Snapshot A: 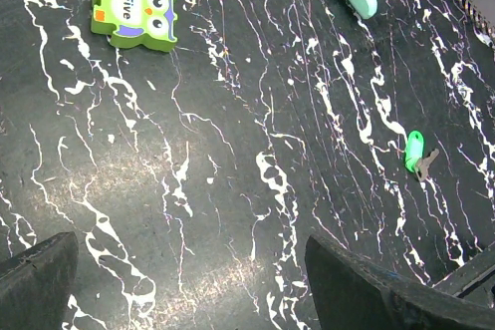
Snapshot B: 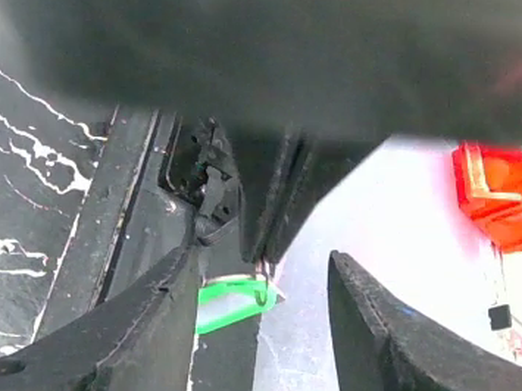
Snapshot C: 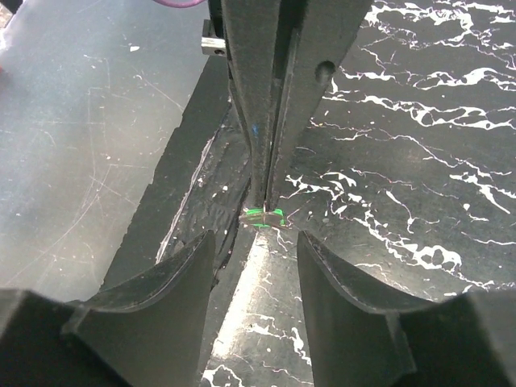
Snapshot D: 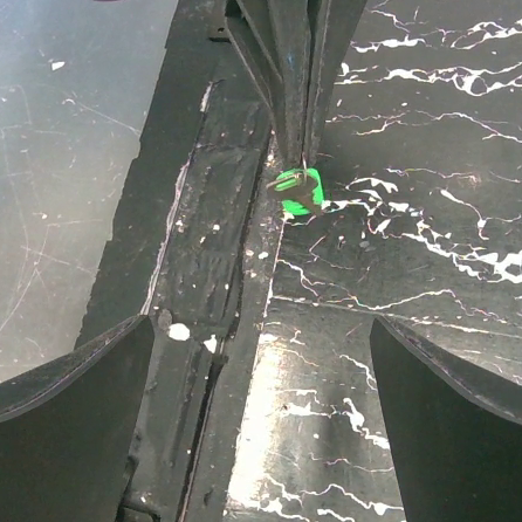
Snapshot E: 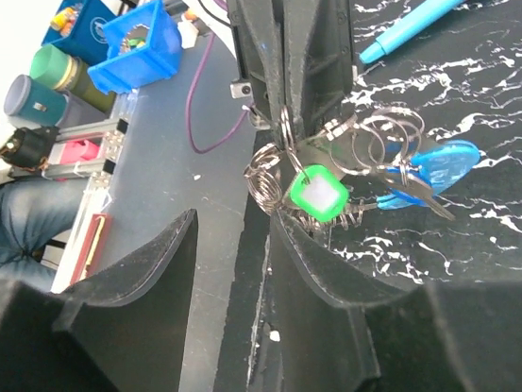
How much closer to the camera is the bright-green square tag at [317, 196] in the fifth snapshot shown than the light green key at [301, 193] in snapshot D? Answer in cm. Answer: 7.1 cm
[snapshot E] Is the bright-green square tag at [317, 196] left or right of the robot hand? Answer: Right
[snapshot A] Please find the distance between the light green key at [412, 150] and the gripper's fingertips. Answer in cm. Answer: About 37.5 cm
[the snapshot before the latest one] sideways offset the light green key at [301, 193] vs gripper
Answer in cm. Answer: Right: 1.9 cm
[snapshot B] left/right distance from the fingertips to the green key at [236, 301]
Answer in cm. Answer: Left: 0.8 cm
